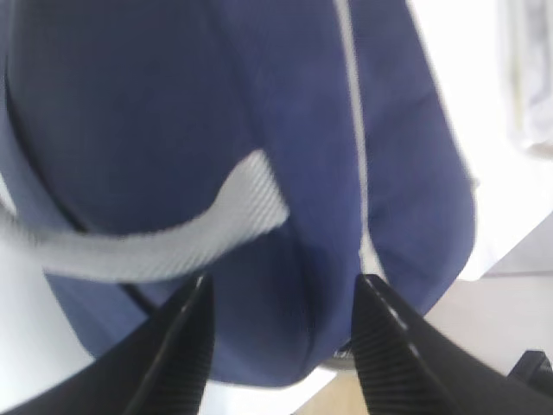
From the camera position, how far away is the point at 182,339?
0.086 meters

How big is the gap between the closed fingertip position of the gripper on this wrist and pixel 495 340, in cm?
123.8

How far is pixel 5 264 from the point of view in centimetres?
25.0

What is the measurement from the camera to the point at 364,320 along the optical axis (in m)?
0.107

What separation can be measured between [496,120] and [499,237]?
0.564ft

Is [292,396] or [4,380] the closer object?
[4,380]

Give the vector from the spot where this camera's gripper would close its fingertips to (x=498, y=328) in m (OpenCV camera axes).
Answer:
(0.578, 0.321, 1.006)

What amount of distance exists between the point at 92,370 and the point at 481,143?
0.608 m

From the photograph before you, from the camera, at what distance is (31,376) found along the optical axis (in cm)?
24.7

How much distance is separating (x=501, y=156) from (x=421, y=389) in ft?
2.038

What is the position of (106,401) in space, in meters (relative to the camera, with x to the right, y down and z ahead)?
(-0.025, 0.030, 0.063)

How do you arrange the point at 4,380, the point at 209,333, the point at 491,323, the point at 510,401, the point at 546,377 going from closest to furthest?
the point at 510,401 → the point at 209,333 → the point at 4,380 → the point at 546,377 → the point at 491,323

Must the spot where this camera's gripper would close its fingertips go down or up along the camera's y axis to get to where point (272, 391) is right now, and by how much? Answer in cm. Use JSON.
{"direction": "down", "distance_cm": 12.2}

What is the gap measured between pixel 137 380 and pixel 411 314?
0.188ft

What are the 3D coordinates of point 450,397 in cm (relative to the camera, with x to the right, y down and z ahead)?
(2.6, 3.0, 6.4)

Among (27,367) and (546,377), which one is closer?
(27,367)

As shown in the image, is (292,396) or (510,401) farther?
(292,396)

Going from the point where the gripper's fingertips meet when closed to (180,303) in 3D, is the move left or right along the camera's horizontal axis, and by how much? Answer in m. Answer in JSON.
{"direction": "left", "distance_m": 0.024}

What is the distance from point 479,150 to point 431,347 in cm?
56.4

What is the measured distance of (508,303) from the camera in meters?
1.057

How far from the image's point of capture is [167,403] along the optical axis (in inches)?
2.95

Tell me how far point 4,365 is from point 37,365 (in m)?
0.017

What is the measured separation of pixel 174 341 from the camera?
0.083m

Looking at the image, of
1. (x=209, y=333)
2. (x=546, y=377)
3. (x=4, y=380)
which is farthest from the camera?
(x=546, y=377)

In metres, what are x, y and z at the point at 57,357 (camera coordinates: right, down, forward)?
(-0.131, 0.098, 0.256)

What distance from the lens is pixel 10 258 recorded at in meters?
0.252

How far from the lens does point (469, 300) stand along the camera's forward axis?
3.825 ft
